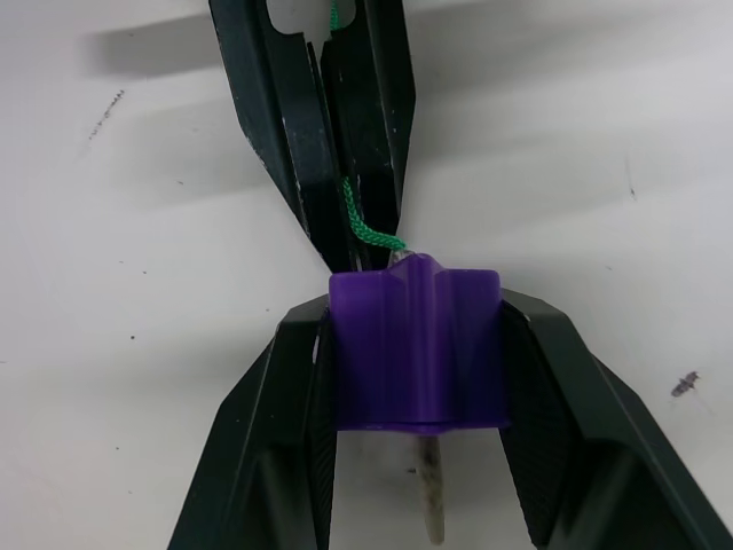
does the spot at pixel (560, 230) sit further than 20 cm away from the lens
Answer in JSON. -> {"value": false}
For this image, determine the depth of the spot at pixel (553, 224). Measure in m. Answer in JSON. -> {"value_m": 0.105}
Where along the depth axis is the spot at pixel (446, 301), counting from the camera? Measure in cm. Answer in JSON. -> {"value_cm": 7.9}
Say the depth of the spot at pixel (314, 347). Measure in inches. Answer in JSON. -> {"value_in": 2.8}
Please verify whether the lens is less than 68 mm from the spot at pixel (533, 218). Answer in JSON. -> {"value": false}
